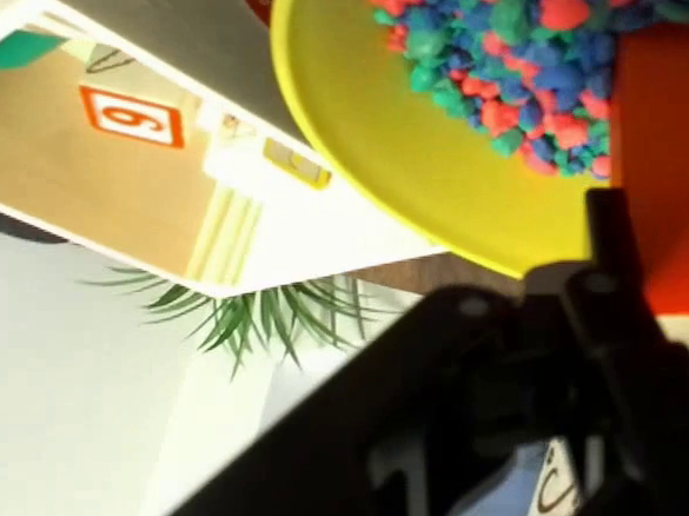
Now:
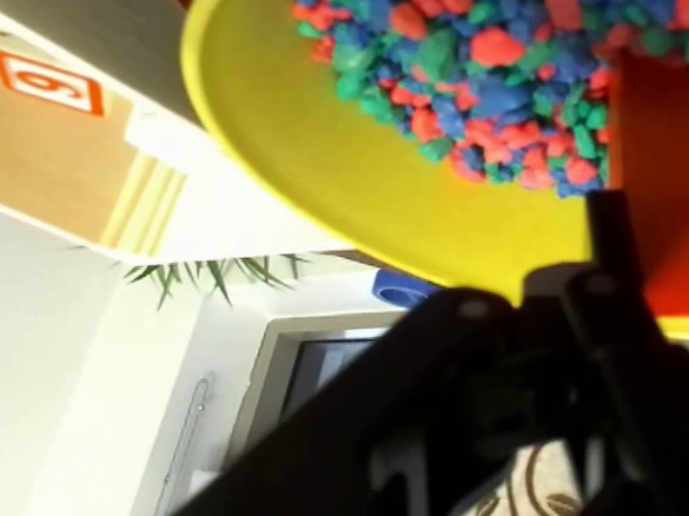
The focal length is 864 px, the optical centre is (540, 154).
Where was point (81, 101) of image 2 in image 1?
[163, 134]
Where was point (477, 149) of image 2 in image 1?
[547, 138]
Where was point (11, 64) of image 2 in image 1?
[98, 100]
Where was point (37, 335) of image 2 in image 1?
[114, 414]
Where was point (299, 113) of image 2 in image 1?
[376, 105]
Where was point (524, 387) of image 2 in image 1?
on the gripper
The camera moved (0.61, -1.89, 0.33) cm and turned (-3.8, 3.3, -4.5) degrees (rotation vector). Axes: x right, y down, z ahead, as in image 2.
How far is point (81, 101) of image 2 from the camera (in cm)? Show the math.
Same point in image 1: (163, 134)
Lens distortion: small
Corrected for the turn = (163, 134) rotated by (3.8, -3.3, 4.5) degrees = (105, 43)
Shift in y = 43 − 101 = -58 px
Pixels from centre = 43 − 154 = -111 px
Depth = (focal length × move down − pixels from centre × move ahead) / shift = (864 × (-1.89) − (-111) × 0.33) / (-58) = (-1632.96 − (-36.63)) / (-58) = -1596.33 / (-58) = 27.5 cm
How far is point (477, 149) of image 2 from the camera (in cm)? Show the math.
Same point in image 1: (547, 138)
Lens distortion: small
Corrected for the turn = (547, 138) rotated by (3.8, -3.3, 4.5) degrees = (501, 79)
Shift in y = 79 − 149 = -70 px
Pixels from centre = 79 − 154 = -75 px
Depth = (focal length × move down − pixels from centre × move ahead) / shift = (864 × (-1.89) − (-75) × 0.33) / (-70) = (-1632.96 − (-24.75)) / (-70) = -1608.21 / (-70) = 23.0 cm
